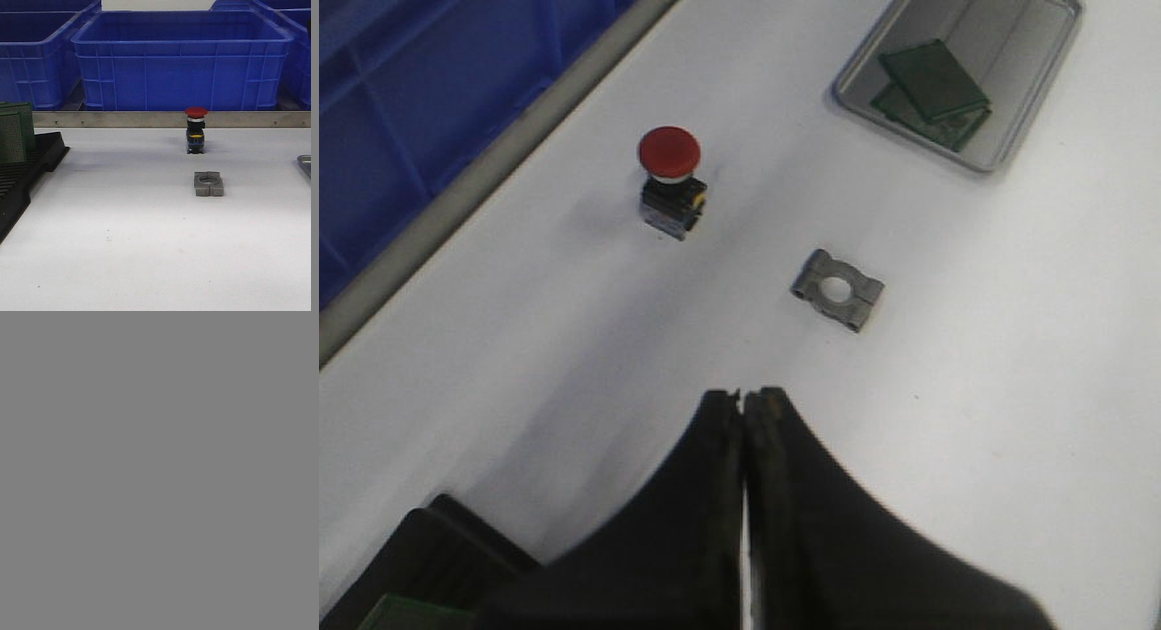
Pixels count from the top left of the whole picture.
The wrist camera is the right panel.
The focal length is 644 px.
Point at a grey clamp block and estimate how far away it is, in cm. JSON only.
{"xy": [839, 290], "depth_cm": 44.1}
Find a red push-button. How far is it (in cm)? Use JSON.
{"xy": [670, 171], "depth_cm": 39.1}
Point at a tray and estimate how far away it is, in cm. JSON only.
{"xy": [1009, 45], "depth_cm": 56.3}
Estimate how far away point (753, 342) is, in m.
0.424
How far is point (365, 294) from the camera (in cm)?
40.2
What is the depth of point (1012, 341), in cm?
43.5
